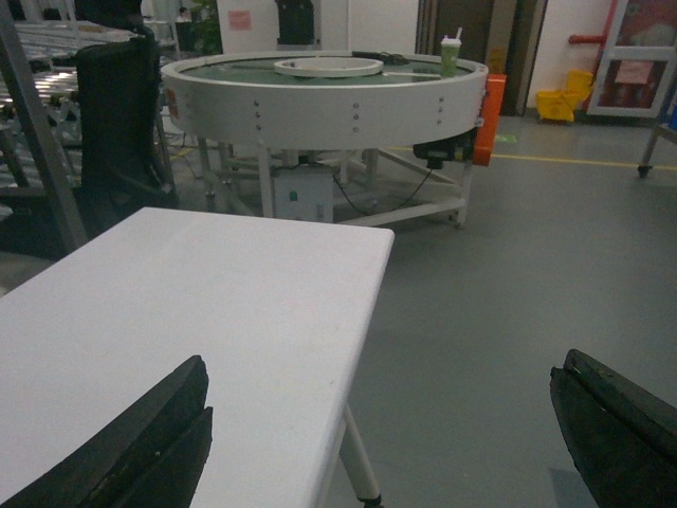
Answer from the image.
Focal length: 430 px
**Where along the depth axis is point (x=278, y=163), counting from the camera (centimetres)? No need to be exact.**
204 cm

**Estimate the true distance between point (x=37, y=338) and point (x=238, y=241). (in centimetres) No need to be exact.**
31 cm

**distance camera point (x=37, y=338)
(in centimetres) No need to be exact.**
50 cm

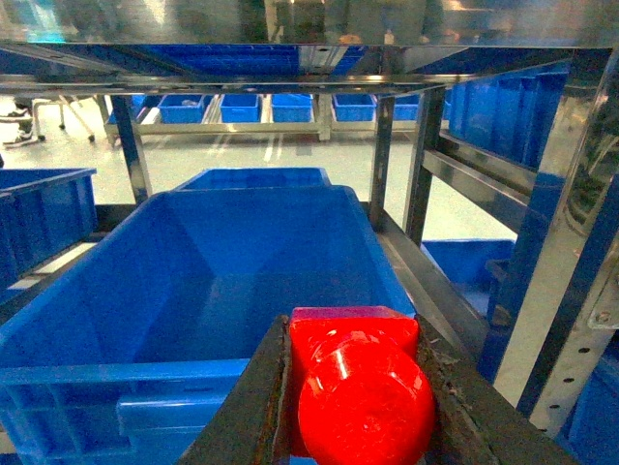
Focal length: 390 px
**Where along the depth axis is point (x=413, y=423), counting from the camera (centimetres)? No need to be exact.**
7 cm

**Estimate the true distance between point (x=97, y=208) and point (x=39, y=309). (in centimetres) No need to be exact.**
88 cm

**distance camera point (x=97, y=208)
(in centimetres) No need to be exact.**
111 cm

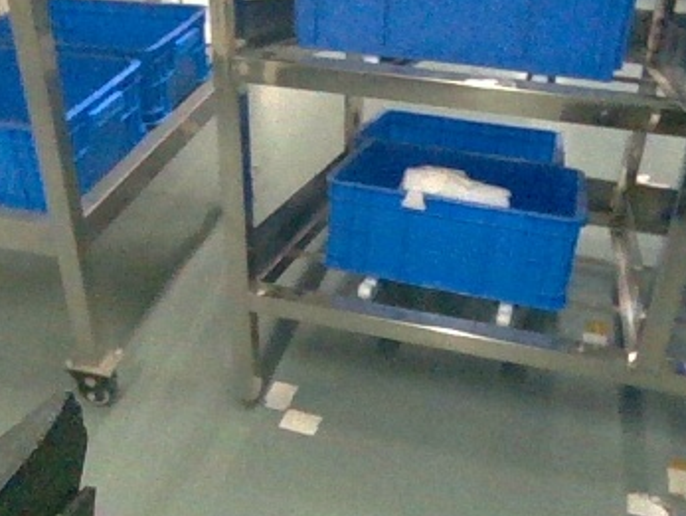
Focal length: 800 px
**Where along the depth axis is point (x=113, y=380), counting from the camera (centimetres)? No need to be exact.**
149 cm

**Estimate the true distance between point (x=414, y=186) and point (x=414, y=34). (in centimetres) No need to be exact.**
29 cm

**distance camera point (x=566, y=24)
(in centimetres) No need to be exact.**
103 cm

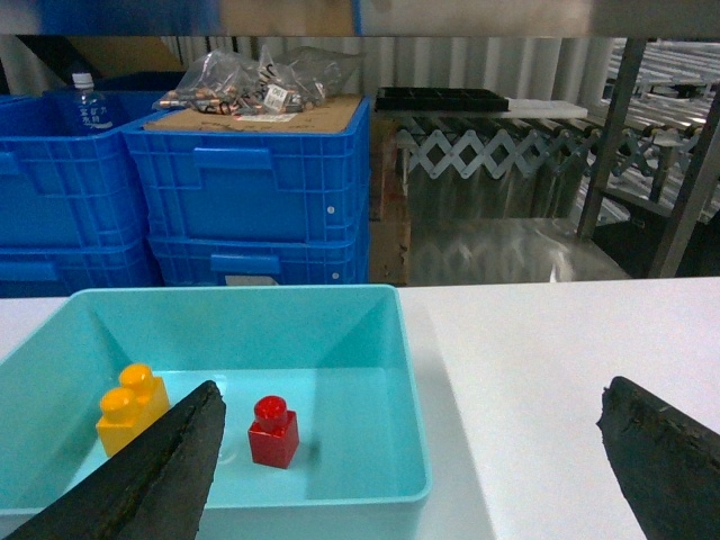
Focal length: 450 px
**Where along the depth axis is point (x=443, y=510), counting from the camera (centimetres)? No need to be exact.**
35 cm

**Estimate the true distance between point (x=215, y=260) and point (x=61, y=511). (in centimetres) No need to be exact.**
64 cm

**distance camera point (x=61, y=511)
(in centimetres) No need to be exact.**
6 cm

